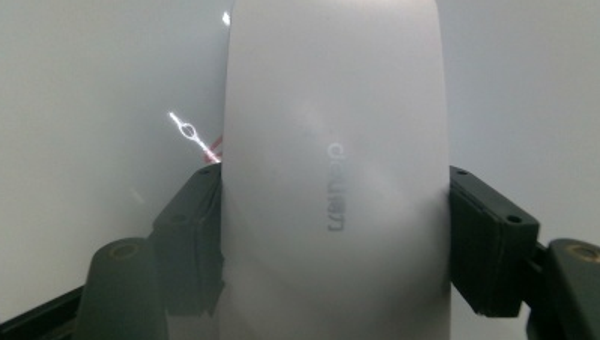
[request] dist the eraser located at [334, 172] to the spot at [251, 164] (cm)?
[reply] about 2.1 centimeters
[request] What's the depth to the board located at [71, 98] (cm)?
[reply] about 13.0 centimeters
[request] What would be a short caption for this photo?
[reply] Pale rounded object between black gripper fingers
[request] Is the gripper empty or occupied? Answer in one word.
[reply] Occupied
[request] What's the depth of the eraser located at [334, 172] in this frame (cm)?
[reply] about 8.3 centimeters
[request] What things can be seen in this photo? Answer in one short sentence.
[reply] There is a pale, rounded object with a logo, two dark gripper fingers, a bit of red marking and a shiny pale surface with light reflections.
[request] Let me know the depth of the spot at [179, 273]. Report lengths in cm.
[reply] about 7.0 centimeters
